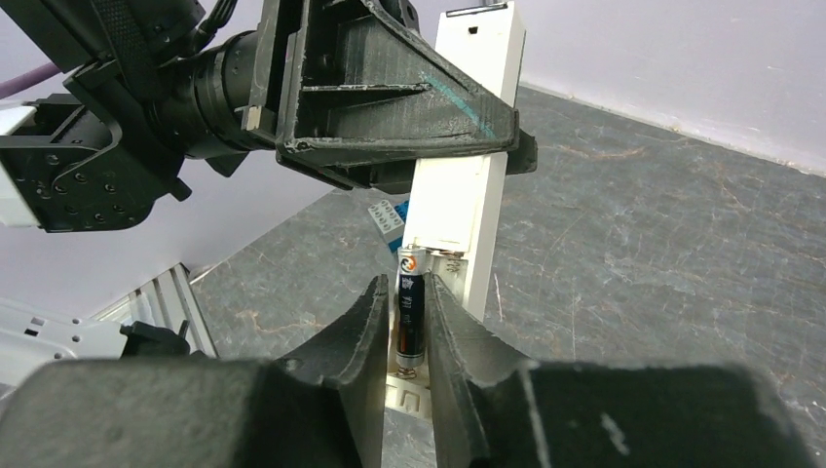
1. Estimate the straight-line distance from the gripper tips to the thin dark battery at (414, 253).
About 0.011 m straight-line.
